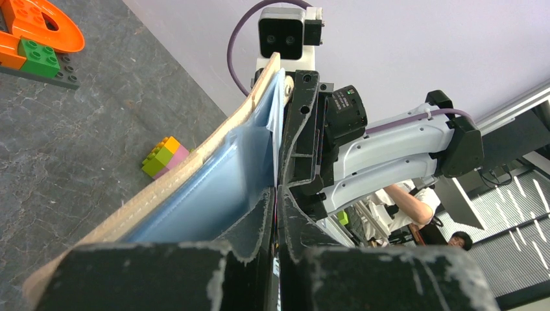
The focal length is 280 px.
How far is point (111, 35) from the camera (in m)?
0.496
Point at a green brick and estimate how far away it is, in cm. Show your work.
Pixel: (41, 65)
Edges: (35, 73), (42, 45)
Apparent size = √((42 - 35)² + (73 - 45)²) = 29 px
Real size ≈ 3.4 cm
Distance = focal length · real size / apparent size = 280 · 3.4 / 29 = 32.8 cm
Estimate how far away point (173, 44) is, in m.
0.659
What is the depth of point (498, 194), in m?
4.114
